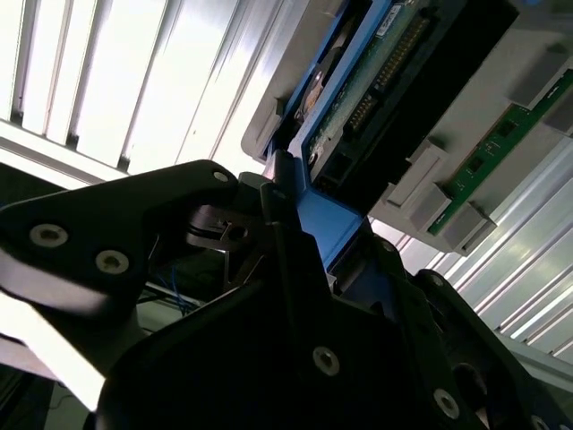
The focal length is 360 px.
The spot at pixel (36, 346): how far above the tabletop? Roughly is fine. 21 centimeters
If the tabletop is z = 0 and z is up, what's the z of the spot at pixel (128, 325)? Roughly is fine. 21 centimeters
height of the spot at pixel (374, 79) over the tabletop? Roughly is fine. 14 centimeters
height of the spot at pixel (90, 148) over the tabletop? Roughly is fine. 0 centimeters
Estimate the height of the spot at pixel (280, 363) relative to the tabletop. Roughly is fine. 21 centimeters
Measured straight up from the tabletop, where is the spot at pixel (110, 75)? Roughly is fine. 0 centimeters
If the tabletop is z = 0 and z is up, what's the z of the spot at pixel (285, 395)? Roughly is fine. 22 centimeters
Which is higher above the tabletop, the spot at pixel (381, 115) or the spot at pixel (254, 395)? The spot at pixel (254, 395)
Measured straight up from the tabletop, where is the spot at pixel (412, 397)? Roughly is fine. 22 centimeters
